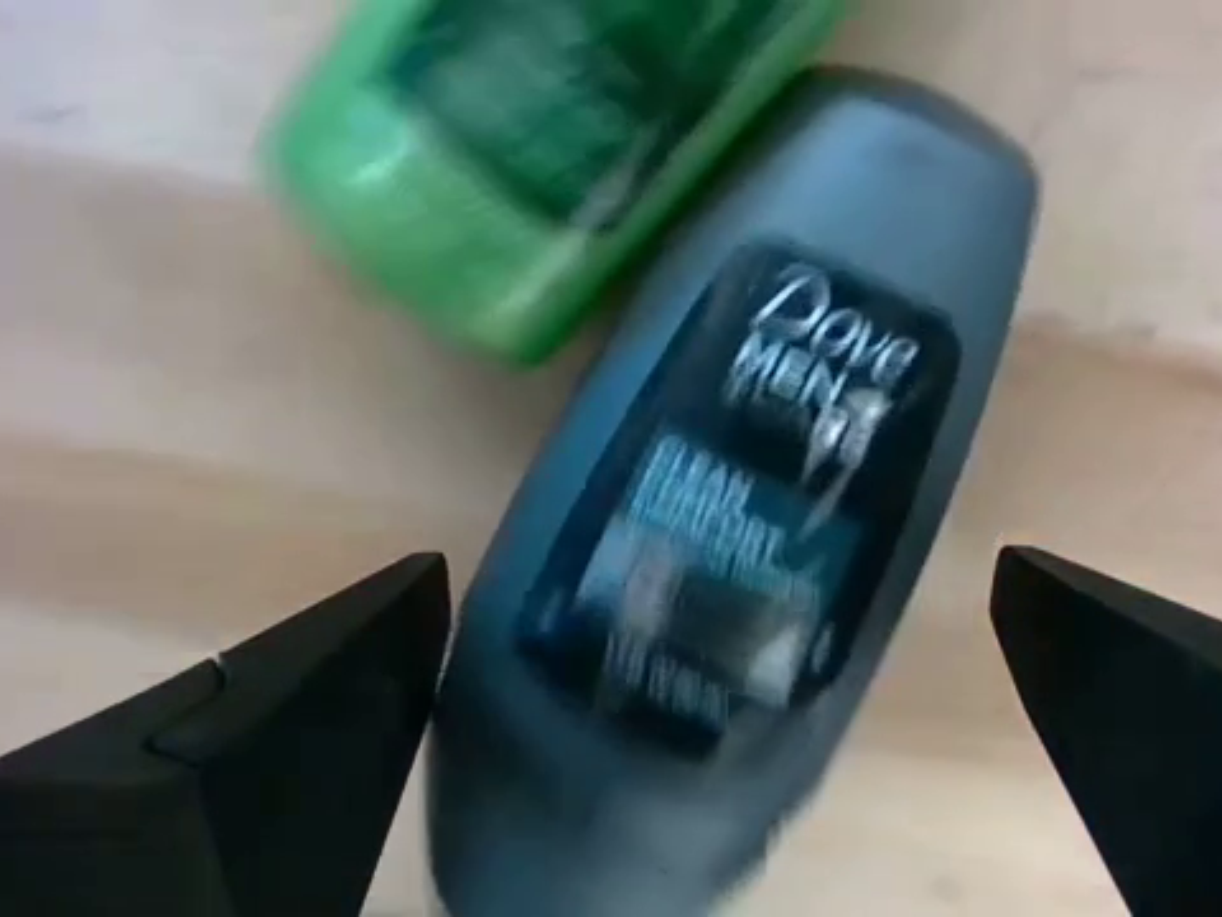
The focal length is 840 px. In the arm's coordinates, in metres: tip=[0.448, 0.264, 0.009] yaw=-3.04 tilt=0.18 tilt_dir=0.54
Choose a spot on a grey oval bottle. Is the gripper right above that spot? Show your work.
Grey oval bottle: at (729, 510)
Spot straight below the gripper: (743, 598)
Error right in the image ≈ -0.001 m
Error up in the image ≈ 0.026 m
Image right, in the arm's axes = (cos(yaw), sin(yaw)) = (cos(-3.04), sin(-3.04)) = (-0.995, -0.101)
Image up, in the arm's axes = (-sin(yaw), cos(yaw)) = (0.101, -0.995)
Move = error right × image right + error up × image up = -0.001 × (-0.995, -0.101) + 0.026 × (0.101, -0.995) = (0.004, -0.026) m
New position = tip + move = (0.448, 0.264) + (0.004, -0.026) = (0.452, 0.238) m
Length of the move = √(0.004² + (-0.026)²) = 0.026 m
Lined up (within 0.02 m)? 0.026 ≥ 0.02, so no
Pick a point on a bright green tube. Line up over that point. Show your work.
Bright green tube: at (530, 128)
Spot straight below the gripper: (743, 598)
Error right in the image ≈ -0.020 m
Error up in the image ≈ 0.057 m
Image right, in the arm's axes = (cos(yaw), sin(yaw)) = (cos(-3.04), sin(-3.04)) = (-0.995, -0.101)
Image up, in the arm's axes = (-sin(yaw), cos(yaw)) = (0.101, -0.995)
Move = error right × image right + error up × image up = -0.020 × (-0.995, -0.101) + 0.057 × (0.101, -0.995) = (0.026, -0.055) m
New position = tip + move = (0.448, 0.264) + (0.026, -0.055) = (0.474, 0.209) m
Length of the move = √(0.026² + (-0.055)²) = 0.061 m
Lined up already (within 0.02 m)? 0.061 ≥ 0.02, so no
